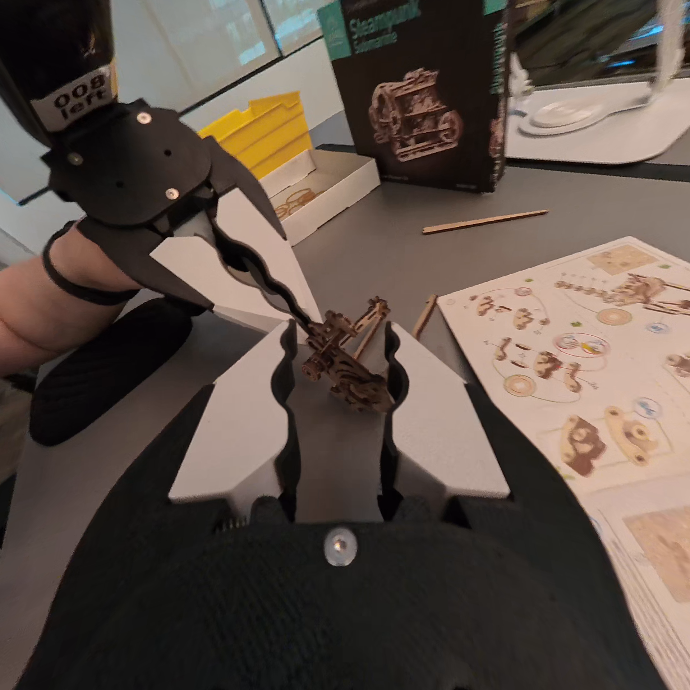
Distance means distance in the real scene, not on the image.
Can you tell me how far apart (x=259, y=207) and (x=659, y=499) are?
24.0 cm

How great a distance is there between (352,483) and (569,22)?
4506 millimetres

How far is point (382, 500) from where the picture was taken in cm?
15.8

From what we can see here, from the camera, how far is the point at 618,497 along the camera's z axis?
12.6cm

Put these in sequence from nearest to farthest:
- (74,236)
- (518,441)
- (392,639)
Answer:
(392,639) < (518,441) < (74,236)

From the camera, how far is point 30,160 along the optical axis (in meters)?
1.902

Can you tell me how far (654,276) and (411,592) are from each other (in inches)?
9.42

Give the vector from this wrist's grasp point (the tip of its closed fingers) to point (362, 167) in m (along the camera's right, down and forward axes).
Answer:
(0.024, -0.210, 0.211)

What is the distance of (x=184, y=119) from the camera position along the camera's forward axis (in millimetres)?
2201

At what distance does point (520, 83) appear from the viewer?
1.163ft

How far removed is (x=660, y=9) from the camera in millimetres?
217

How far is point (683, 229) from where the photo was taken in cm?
19.9

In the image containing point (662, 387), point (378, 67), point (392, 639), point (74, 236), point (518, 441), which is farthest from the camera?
point (378, 67)

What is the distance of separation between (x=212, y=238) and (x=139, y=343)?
0.200 metres

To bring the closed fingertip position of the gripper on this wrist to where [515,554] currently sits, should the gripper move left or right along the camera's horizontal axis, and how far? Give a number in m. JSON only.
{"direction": "right", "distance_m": 0.032}

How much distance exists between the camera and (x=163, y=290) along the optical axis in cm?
15.0

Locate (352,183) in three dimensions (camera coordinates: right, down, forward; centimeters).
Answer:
(0.9, -20.5, 36.7)

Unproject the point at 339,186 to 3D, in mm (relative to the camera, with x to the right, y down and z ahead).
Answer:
(-7, -197, 360)

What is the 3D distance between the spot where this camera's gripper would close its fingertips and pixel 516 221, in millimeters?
211

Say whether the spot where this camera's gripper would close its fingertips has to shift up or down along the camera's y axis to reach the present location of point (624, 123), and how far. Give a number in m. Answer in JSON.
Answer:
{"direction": "up", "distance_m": 0.207}

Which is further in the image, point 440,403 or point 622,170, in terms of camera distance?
point 622,170

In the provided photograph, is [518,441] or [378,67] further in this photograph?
[378,67]

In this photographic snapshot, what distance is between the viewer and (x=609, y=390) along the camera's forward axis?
14.3 centimetres

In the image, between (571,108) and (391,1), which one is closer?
(391,1)

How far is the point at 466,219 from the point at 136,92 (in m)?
2.882

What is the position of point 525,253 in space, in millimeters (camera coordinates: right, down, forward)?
(146, -74, 233)

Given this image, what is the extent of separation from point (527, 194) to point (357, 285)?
0.184 m
